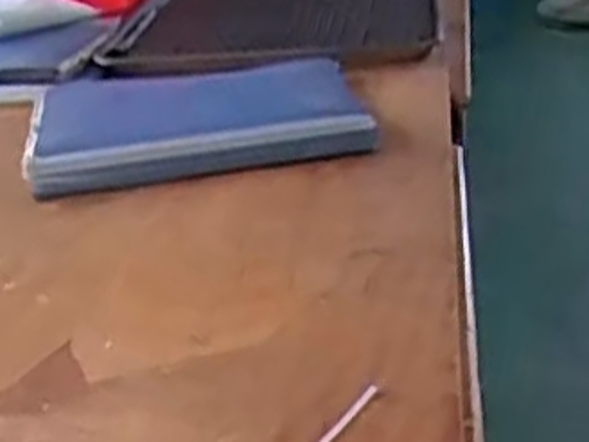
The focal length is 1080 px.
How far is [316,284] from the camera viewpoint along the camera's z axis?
75.2cm

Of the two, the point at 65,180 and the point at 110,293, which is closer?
the point at 110,293

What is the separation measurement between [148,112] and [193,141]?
0.227ft

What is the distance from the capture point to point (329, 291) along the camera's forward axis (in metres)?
0.748

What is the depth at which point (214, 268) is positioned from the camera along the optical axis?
0.782 meters

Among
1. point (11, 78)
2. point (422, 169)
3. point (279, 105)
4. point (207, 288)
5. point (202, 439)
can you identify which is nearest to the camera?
point (202, 439)

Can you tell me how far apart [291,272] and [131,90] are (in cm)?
39.6

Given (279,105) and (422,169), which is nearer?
(422,169)

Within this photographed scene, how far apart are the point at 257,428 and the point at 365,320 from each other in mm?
123

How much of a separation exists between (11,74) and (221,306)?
1.819 ft

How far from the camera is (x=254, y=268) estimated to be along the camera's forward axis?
0.775 meters

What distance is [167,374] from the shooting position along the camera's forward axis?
669mm

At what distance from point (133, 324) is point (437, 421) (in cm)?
22.4

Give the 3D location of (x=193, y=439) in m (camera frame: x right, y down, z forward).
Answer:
(-0.057, 0.122, 0.611)

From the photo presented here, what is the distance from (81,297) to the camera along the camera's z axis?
76.1 cm

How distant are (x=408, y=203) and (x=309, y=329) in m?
0.178

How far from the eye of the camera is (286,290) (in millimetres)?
749

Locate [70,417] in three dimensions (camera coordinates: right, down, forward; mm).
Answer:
(-132, 116, 642)

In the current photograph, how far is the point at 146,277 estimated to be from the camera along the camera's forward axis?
777 millimetres

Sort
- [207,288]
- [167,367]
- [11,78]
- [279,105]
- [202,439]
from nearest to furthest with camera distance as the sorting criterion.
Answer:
1. [202,439]
2. [167,367]
3. [207,288]
4. [279,105]
5. [11,78]

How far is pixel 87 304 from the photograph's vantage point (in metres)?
0.752

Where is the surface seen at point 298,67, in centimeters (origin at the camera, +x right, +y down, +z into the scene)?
(0.5, -15.9, 111.2)

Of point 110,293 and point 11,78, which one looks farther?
point 11,78
